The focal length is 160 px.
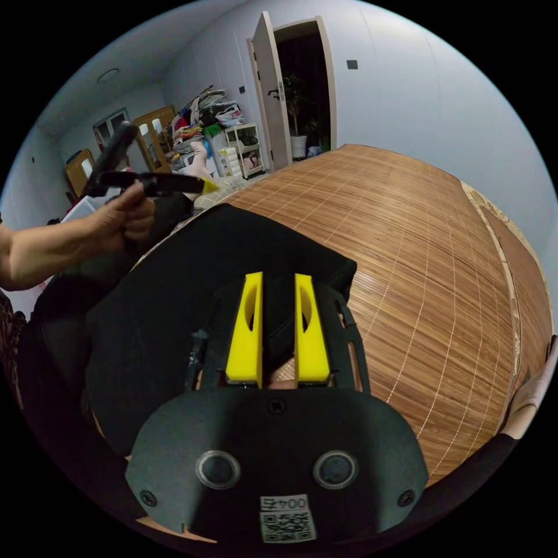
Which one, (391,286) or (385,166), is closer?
(391,286)

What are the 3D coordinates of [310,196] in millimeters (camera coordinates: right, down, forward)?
(75, -229, 383)

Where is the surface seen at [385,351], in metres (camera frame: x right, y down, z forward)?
(0.128, 0.081, 0.166)

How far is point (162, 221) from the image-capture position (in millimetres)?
430

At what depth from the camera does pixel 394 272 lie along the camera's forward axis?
0.224 meters

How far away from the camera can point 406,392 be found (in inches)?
5.17

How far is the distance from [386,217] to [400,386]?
33.4 cm

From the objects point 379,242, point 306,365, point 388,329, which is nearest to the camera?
point 306,365

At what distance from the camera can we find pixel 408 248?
248mm

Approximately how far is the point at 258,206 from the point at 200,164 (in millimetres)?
489

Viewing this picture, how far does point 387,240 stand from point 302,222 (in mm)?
173

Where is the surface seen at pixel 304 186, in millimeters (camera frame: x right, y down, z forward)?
(67, -281, 419)

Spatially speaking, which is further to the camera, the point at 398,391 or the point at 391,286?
the point at 391,286

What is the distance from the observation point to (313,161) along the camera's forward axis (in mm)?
573

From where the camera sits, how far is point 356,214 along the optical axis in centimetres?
32.0

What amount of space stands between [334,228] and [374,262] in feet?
0.344

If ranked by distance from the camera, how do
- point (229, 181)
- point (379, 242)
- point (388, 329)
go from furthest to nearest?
point (229, 181) > point (379, 242) > point (388, 329)

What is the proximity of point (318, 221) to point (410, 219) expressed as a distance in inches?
9.23

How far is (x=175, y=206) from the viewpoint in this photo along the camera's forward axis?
1.570 ft

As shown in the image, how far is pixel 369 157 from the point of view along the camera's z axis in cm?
62.3

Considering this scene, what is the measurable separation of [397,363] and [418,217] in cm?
36.7

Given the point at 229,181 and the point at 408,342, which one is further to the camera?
the point at 229,181

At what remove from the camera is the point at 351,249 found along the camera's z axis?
26.3 centimetres
